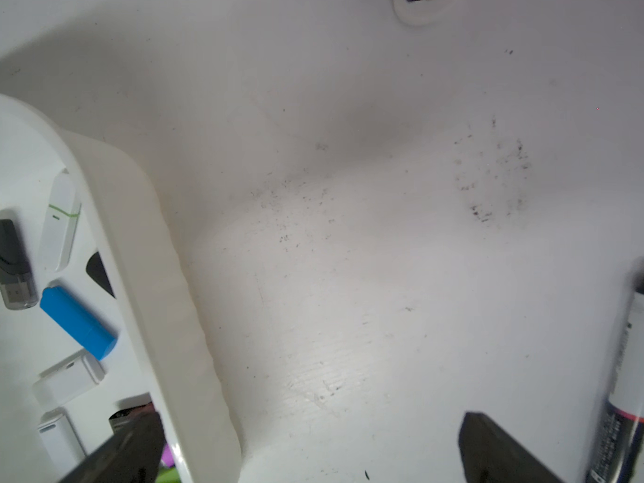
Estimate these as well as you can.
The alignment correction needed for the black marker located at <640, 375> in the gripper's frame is 16 centimeters right and 3 centimeters down.
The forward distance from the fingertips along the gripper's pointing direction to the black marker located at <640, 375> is 5 centimeters.
